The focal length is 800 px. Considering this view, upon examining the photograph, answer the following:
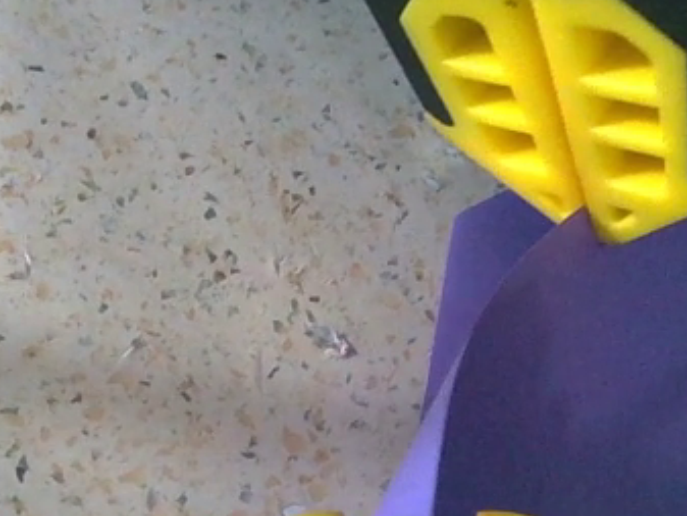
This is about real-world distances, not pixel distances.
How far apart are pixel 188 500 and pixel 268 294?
0.042m

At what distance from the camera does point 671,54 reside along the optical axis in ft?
0.292

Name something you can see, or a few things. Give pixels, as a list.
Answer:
- paper (661,372)

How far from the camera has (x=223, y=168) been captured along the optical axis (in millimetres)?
168

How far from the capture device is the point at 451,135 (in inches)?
5.33

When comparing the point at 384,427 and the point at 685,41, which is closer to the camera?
the point at 685,41

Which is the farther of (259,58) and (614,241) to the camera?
(259,58)

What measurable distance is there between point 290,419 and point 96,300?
0.043m

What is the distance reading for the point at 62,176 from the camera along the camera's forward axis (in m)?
0.155

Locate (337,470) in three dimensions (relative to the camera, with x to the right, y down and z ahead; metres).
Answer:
(-0.001, 0.041, 0.156)

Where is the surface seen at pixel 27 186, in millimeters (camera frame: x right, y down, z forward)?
(-58, -13, 152)

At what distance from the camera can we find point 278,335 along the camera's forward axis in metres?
0.160

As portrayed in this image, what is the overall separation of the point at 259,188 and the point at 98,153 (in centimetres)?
3.2

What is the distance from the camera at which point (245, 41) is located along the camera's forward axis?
180mm

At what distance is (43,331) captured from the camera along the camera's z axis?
145mm

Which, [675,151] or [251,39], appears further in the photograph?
[251,39]

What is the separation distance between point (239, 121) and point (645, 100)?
3.78 inches

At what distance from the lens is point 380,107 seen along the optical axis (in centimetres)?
18.7
